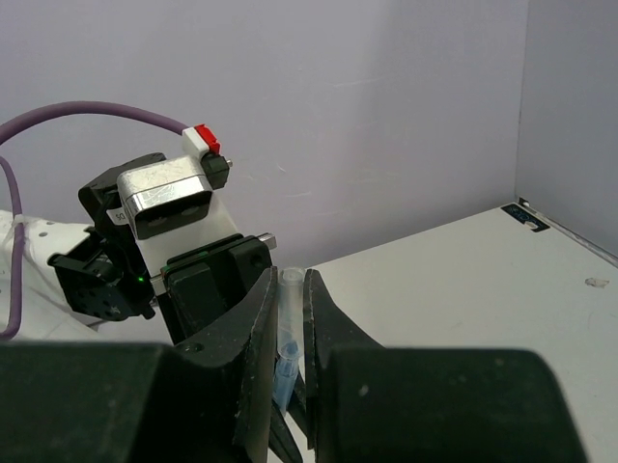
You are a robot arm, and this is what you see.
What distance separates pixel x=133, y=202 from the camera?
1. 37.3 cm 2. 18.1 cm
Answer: 2
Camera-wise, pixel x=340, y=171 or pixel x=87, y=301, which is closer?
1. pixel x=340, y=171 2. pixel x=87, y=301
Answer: 2
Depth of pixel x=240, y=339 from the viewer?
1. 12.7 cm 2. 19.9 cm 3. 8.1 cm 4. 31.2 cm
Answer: 3
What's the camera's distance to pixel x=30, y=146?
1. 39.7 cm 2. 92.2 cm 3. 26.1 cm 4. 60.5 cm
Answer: 4
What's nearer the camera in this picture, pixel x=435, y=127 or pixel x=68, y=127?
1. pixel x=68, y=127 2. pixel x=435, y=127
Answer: 1
